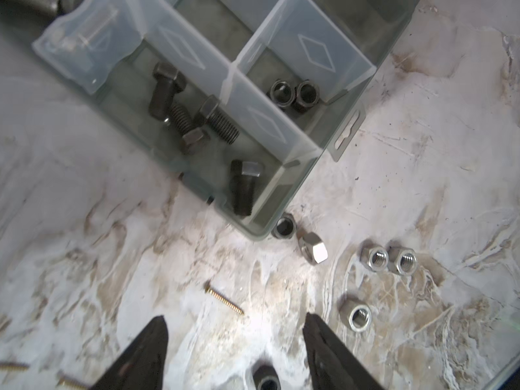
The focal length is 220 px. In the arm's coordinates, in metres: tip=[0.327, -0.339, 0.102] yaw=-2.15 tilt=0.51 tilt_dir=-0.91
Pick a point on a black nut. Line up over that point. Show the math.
Black nut: at (262, 373)
Where the gripper would land: (216, 270)
Error right in the picture ≈ 0.039 m
Error up in the picture ≈ -0.083 m
Picture right, in the arm's axes = (cos(yaw), sin(yaw)) = (cos(-2.15), sin(-2.15)) = (-0.547, -0.837)
Picture up, in the arm's axes = (-sin(yaw), cos(yaw)) = (0.837, -0.547)
Move = error right × picture right + error up × picture up = 0.039 × (-0.547, -0.837) + (-0.083) × (0.837, -0.547) = (-0.091, 0.013) m
New position = tip + move = (0.327, -0.339) + (-0.091, 0.013) = (0.236, -0.326) m
Distance to move = √((-0.091)² + 0.013²) = 0.092 m
Already lined up (within 0.02 m)? 0.092 ≥ 0.02, so no
